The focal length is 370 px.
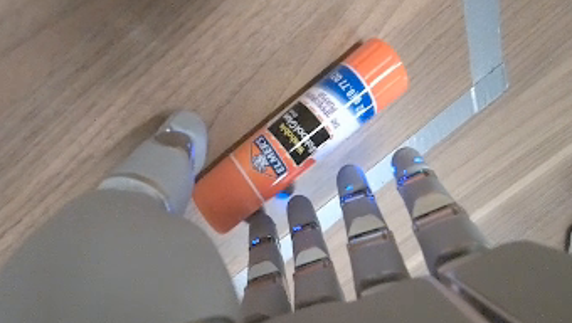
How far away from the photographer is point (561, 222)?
0.372 metres

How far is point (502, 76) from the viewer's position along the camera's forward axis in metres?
0.245

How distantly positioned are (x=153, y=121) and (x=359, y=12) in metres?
0.101

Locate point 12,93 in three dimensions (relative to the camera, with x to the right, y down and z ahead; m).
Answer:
(-0.103, -0.024, 0.127)

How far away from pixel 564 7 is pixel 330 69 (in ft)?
0.453

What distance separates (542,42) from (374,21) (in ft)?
0.377

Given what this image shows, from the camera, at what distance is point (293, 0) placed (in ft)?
0.543

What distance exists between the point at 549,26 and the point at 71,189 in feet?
0.857

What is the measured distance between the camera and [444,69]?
0.730 ft

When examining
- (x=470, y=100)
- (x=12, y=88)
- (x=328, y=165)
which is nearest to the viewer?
(x=12, y=88)

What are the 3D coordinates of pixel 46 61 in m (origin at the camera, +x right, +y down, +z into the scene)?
(-0.089, -0.034, 0.128)

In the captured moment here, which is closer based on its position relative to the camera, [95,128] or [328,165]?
[95,128]

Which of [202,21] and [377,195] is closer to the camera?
[202,21]

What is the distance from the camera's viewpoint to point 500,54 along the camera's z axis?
23.6 cm

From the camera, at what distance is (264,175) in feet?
0.545

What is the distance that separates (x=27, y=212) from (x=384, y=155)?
19.2 centimetres

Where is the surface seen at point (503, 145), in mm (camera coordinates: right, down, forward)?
(137, -7, 279)

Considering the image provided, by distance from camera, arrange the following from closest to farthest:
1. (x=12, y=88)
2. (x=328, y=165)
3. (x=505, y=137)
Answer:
(x=12, y=88), (x=328, y=165), (x=505, y=137)

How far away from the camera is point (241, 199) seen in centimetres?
16.6

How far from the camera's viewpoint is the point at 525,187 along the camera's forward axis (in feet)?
1.039

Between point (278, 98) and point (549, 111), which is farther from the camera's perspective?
point (549, 111)

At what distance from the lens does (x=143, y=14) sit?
139mm

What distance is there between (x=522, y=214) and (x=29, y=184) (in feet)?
1.156
